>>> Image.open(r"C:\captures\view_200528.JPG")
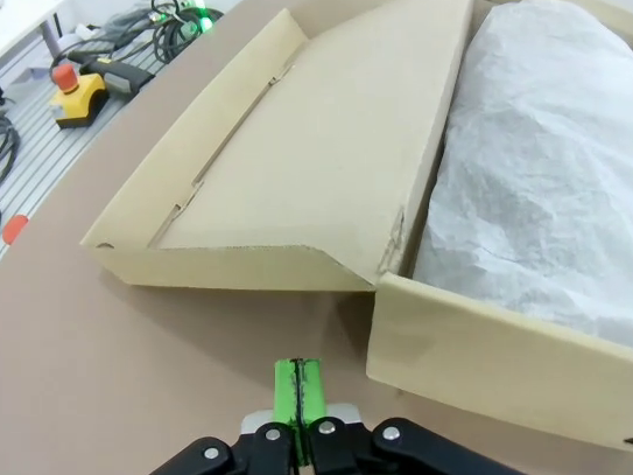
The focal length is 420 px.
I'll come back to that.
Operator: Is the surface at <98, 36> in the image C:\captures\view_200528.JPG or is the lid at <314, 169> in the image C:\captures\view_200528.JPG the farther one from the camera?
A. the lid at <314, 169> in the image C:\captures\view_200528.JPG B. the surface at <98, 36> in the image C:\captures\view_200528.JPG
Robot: B
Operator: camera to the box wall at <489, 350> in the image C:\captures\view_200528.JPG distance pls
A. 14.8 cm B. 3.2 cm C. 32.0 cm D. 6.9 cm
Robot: A
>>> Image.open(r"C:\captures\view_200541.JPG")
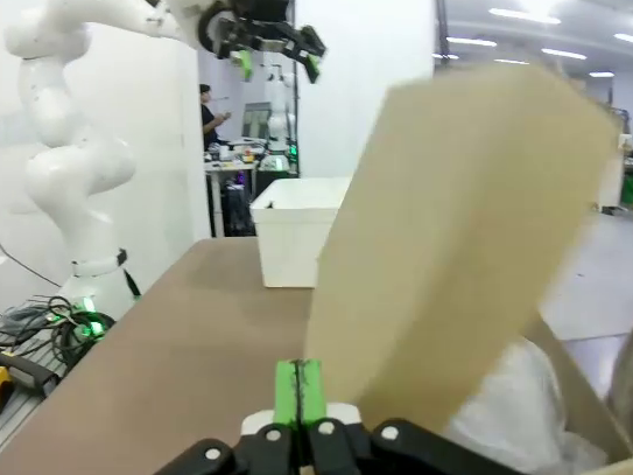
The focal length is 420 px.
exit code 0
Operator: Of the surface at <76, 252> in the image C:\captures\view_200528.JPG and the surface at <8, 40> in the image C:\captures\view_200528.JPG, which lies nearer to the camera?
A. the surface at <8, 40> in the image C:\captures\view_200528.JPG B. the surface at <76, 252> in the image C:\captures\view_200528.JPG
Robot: B
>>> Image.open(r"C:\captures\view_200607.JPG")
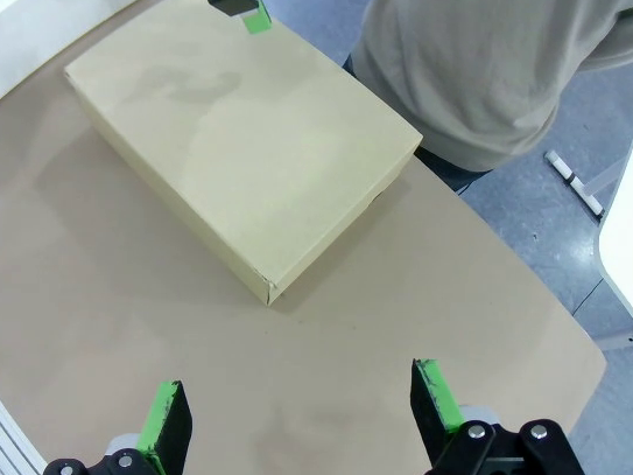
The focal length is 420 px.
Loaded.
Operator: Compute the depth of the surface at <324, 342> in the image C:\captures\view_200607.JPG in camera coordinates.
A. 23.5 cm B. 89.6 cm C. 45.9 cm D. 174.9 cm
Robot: C
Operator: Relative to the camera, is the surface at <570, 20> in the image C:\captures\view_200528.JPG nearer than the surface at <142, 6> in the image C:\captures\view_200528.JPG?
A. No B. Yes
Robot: B
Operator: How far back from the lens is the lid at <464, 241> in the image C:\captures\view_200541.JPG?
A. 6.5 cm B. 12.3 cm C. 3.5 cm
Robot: B
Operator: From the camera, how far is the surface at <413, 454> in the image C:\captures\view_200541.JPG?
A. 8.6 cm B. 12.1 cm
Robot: A
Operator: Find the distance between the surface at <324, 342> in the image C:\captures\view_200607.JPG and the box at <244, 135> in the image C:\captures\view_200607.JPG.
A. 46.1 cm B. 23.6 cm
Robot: B
